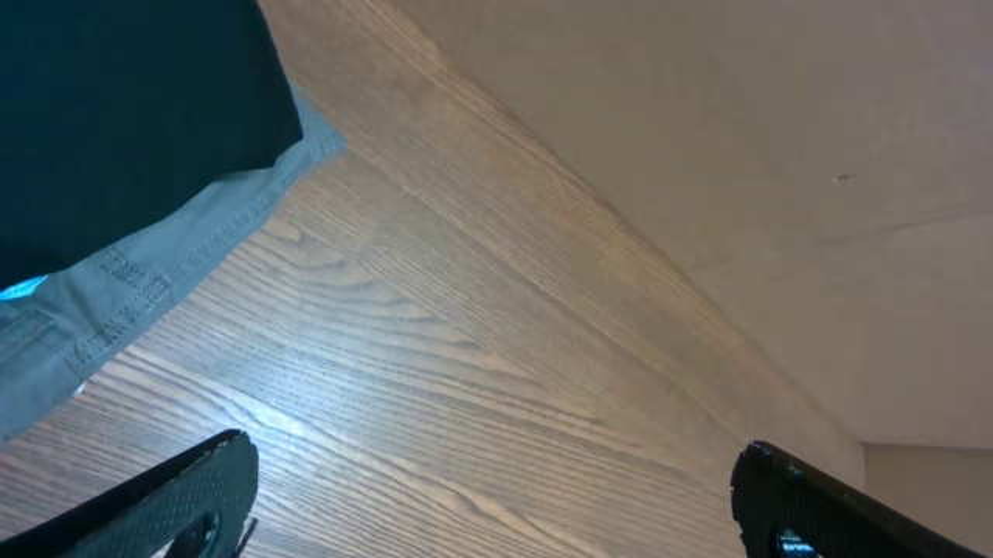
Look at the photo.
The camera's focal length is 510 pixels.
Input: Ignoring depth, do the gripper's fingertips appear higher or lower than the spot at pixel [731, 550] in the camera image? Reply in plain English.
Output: In the camera image, the gripper's fingertips appear higher than the spot at pixel [731, 550].
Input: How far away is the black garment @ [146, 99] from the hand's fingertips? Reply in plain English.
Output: Measured from the fingertips, the black garment @ [146, 99] is 8.7 in away.
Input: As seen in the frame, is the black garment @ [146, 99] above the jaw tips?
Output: Yes.
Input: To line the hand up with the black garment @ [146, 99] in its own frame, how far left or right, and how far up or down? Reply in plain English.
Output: To line the gripper up with the black garment @ [146, 99] in its own frame, it should move 5.9 in left and 1.9 in up.
